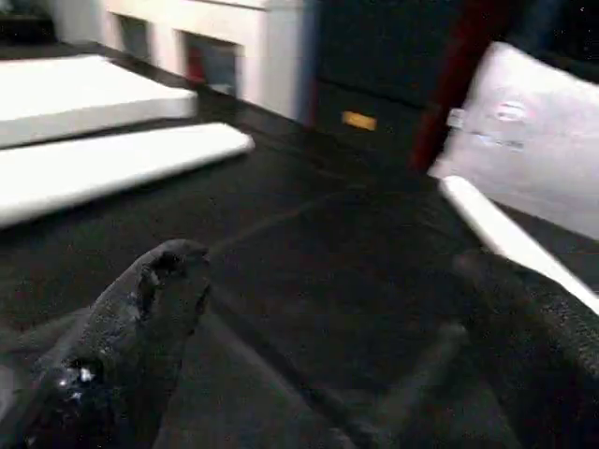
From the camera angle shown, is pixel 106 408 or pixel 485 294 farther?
pixel 485 294

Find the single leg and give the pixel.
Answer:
(505,238)

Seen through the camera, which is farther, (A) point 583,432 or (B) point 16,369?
(B) point 16,369

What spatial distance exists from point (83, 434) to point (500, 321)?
76 mm

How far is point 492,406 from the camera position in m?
0.248

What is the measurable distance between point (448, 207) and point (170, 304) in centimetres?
47.2

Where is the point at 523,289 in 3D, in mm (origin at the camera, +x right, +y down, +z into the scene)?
(45, 12, 73)

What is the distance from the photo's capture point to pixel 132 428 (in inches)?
2.38

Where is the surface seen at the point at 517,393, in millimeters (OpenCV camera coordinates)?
(42, 32, 70)

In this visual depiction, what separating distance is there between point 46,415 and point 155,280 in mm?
29

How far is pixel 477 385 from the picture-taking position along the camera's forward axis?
260mm

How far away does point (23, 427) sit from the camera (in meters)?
0.048

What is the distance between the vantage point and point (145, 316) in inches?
2.62

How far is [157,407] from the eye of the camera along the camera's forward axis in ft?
0.224

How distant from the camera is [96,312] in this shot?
0.207ft

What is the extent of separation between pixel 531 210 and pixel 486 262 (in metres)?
0.554

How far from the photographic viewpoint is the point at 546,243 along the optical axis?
457 millimetres

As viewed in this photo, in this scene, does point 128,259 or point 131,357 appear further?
point 128,259
